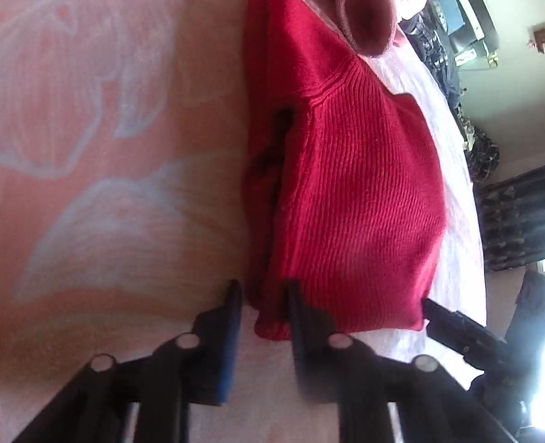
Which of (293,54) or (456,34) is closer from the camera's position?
(293,54)

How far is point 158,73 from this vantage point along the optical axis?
0.109 meters

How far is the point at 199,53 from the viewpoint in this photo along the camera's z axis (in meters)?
0.129

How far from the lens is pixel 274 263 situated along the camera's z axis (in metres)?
0.118

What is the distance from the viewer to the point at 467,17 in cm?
107.2

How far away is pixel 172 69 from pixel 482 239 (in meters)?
2.993

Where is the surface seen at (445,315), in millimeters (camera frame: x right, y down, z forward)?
(157, 85, 211)

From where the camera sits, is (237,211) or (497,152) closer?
(237,211)

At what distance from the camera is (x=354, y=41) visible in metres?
0.303

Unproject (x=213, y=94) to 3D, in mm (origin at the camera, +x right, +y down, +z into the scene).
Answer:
(-30, -65, 131)

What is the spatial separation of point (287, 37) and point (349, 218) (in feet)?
0.367

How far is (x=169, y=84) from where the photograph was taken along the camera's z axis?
11.3 centimetres

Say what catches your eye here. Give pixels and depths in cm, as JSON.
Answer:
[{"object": "pink floral blanket", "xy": [55, 148], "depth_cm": 7.4}, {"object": "red ribbed knit garment", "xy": [355, 176], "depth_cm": 15.1}]

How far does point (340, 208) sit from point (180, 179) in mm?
79

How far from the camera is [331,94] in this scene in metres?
0.149

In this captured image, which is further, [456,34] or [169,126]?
[456,34]

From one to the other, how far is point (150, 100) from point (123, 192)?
4.4 cm

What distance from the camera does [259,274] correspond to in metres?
0.122
